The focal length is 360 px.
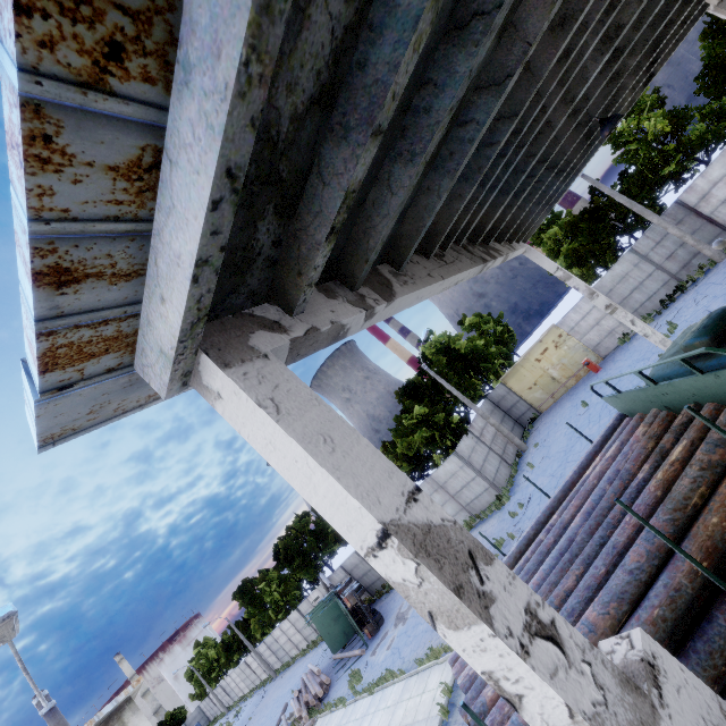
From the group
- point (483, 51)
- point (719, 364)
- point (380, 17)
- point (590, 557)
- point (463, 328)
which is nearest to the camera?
point (380, 17)

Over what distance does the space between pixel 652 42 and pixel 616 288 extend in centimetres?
1715

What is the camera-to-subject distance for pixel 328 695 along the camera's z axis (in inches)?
883

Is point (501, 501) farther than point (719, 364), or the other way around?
point (501, 501)

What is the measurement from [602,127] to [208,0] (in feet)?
33.3

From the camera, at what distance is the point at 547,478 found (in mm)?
18141

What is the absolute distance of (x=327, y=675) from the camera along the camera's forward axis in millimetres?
25766

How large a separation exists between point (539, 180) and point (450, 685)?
52.3ft

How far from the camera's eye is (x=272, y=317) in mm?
2674

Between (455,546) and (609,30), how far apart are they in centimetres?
867

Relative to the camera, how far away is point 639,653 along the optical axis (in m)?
1.98

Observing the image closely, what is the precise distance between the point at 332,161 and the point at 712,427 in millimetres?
5271

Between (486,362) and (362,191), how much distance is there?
31.0 meters

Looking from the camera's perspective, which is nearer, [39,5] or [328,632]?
[39,5]

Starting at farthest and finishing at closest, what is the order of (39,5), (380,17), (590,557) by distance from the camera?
(590,557)
(380,17)
(39,5)

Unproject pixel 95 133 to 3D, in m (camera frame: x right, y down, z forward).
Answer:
(-0.90, -0.78, 1.23)

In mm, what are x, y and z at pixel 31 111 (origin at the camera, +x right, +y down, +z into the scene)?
(-980, -742, 1072)

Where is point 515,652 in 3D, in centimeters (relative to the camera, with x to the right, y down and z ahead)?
(69, 131, 164)

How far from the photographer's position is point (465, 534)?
2.01 m

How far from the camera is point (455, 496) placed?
76.4 ft

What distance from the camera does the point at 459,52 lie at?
254cm

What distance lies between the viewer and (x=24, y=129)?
109cm

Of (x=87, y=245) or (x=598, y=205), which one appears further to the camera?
(x=598, y=205)
